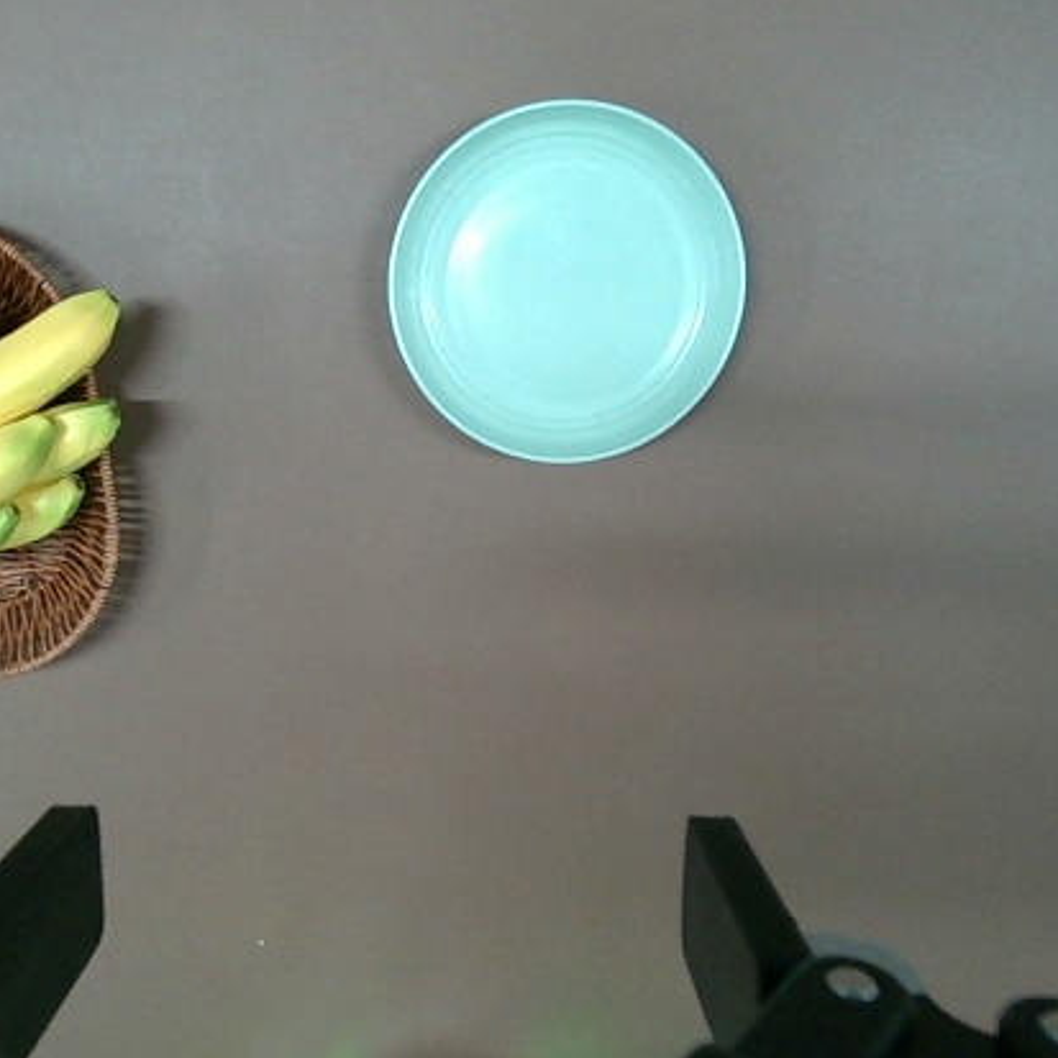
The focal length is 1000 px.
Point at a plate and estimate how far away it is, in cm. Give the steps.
Pixel: (569, 244)
Edge pixels: (567, 101), (567, 462)
Apparent size = 462 - 101 = 361 px
Physical size: about 19.9 cm
Distance from the camera = focal length * physical size / apparent size = 1000 * 19.9 / 361 = 55.1 cm
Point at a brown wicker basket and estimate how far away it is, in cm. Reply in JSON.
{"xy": [1, 616], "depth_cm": 61.7}
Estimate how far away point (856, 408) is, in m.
0.59
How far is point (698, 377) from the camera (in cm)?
56.9
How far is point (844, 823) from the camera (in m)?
0.65
